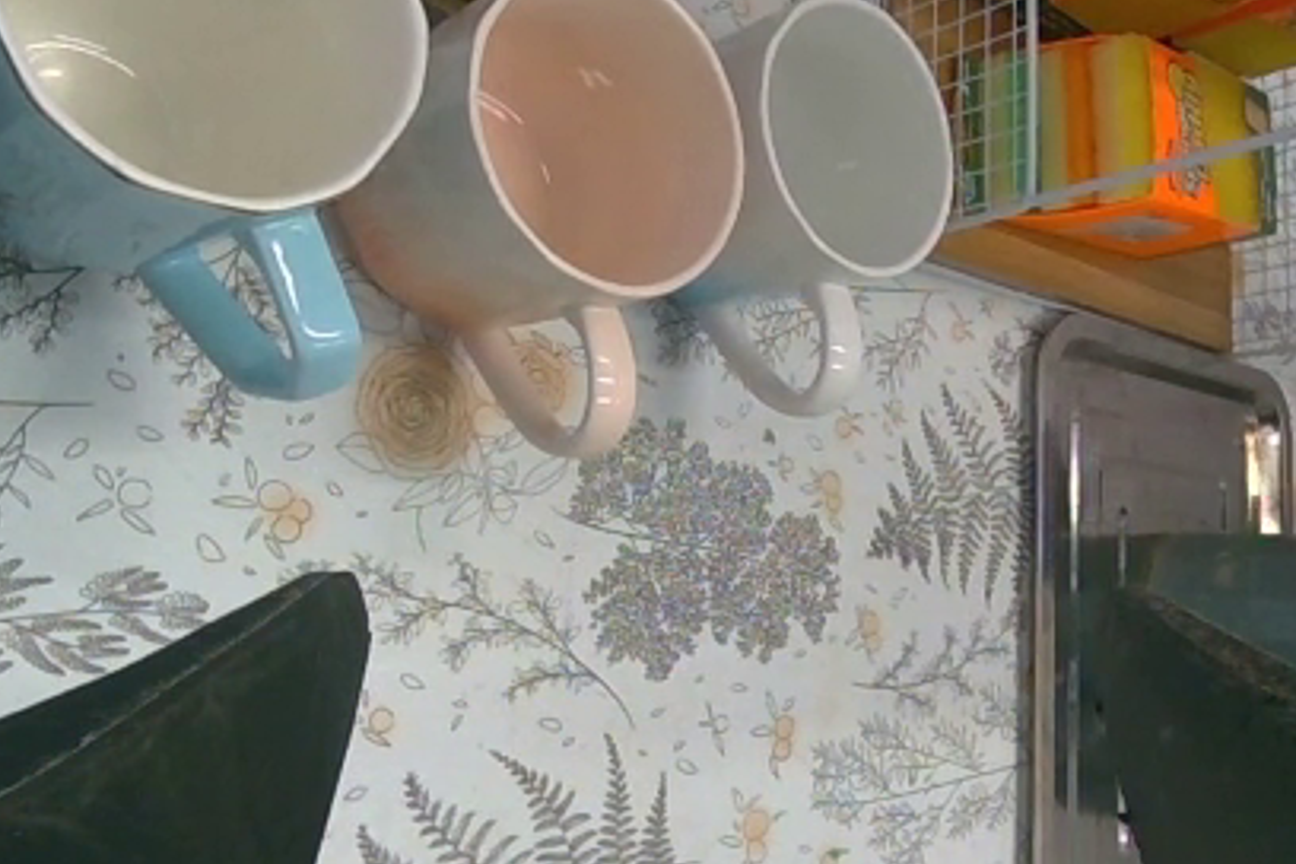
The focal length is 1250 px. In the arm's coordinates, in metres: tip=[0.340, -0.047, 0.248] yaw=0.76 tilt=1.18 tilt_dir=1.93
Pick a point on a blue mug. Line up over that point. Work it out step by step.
Blue mug: pixel (179, 49)
Spot straight below the gripper: (118, 620)
Gap right in the image ≈ -0.009 m, ignoring height (the point only appears right of the landing spot because of the viewpoint)
Gap up in the image ≈ 0.134 m
Image right, in the arm's axes = (cos(yaw), sin(yaw)) = (cos(0.76), sin(0.76)) = (0.725, 0.689)
Image up, in the arm's axes = (-sin(yaw), cos(yaw)) = (-0.689, 0.725)
Move = gap right × image right + gap up × image up = -0.009 × (0.725, 0.689) + 0.134 × (-0.689, 0.725) = (-0.099, 0.091) m
Goal = tip + move = (0.340, -0.047) + (-0.099, 0.091) = (0.241, 0.044) m
Distance to move = √((-0.099)² + 0.091²) = 0.134 m
Lined up before the move (within 0.02 m)? 0.134 ≥ 0.02, so no
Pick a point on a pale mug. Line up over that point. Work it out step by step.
Pale mug: pixel (560, 182)
Spot straight below the gripper: (118, 620)
Gap right in the image ≈ 0.115 m
Gap up in the image ≈ 0.138 m
Image right, in the arm's axes = (cos(yaw), sin(yaw)) = (cos(0.76), sin(0.76)) = (0.725, 0.689)
Image up, in the arm's axes = (-sin(yaw), cos(yaw)) = (-0.689, 0.725)
Move = gap right × image right + gap up × image up = 0.115 × (0.725, 0.689) + 0.138 × (-0.689, 0.725) = (-0.012, 0.179) m
Goal = tip + move = (0.340, -0.047) + (-0.012, 0.179) = (0.328, 0.132) m
Distance to move = √((-0.012)² + 0.179²) = 0.179 m
Lined up before the move (within 0.02 m)? 0.179 ≥ 0.02, so no
